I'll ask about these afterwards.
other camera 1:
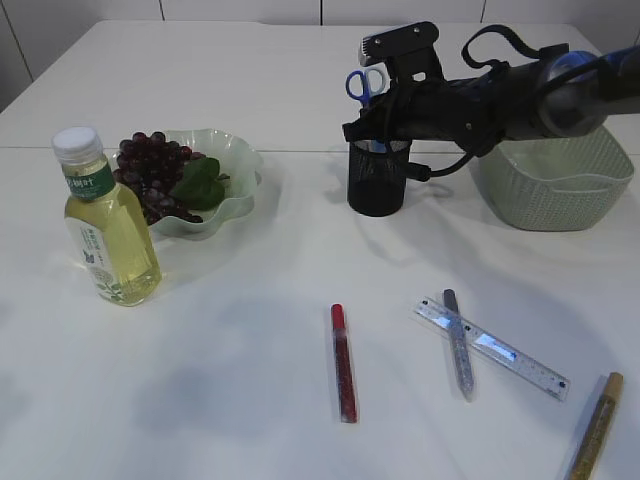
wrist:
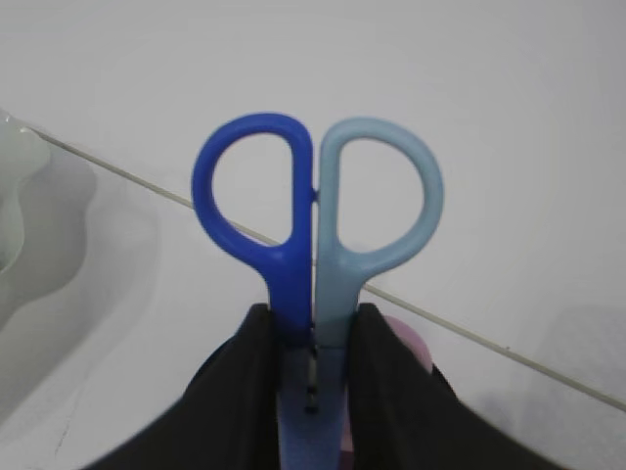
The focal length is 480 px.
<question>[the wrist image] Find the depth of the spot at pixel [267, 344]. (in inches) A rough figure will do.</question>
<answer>4</answer>
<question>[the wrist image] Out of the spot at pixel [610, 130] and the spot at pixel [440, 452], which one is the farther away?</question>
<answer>spot at pixel [610, 130]</answer>
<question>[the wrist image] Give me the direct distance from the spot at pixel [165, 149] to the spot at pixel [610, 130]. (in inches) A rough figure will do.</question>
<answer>14</answer>
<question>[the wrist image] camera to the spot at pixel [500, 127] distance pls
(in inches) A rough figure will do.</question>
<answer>16</answer>
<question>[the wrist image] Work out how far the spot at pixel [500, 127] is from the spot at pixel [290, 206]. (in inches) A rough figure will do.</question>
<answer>8</answer>
